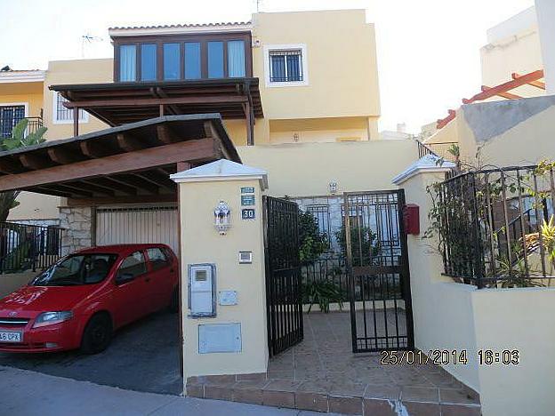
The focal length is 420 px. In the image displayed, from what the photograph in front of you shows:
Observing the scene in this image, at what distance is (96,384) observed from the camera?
510 cm

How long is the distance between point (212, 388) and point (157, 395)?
0.68 m

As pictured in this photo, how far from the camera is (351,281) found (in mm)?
5544

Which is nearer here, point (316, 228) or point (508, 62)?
point (316, 228)

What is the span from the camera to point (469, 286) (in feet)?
13.9

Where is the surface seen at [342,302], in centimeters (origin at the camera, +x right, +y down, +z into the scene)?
(138, 200, 885)

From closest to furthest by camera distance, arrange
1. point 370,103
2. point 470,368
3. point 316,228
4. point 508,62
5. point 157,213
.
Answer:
1. point 470,368
2. point 316,228
3. point 157,213
4. point 370,103
5. point 508,62

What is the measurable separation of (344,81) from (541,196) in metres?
10.4

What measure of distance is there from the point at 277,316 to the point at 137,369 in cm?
198

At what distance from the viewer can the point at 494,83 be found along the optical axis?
19.9 m

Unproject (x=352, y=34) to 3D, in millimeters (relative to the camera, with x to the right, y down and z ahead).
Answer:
(2497, -5778, 13940)

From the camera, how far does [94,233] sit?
11.3 meters

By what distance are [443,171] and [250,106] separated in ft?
24.0

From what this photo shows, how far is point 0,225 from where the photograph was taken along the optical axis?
9.18 metres

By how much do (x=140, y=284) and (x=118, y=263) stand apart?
0.61m

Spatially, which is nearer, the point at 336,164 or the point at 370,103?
the point at 336,164

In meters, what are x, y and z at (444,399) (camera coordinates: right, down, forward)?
(1.59, 1.83, 4.01)

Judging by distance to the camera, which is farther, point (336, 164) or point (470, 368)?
point (336, 164)

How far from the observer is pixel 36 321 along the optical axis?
18.5 feet

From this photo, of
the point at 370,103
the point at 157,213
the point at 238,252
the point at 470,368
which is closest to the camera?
the point at 470,368

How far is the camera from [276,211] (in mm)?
5859

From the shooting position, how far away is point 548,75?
11.7m

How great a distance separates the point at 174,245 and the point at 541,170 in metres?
8.96
